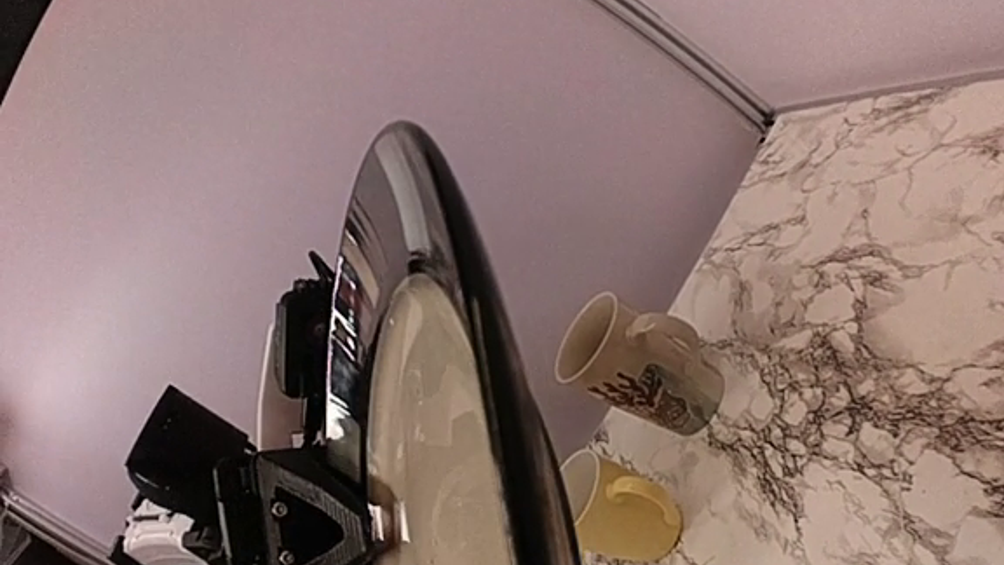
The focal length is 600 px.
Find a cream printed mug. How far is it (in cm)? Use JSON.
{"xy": [642, 370], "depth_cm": 51.0}
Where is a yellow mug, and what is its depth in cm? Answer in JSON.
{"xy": [623, 510], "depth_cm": 45.9}
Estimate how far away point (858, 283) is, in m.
0.448
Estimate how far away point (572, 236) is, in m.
0.765
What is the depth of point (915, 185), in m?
0.429
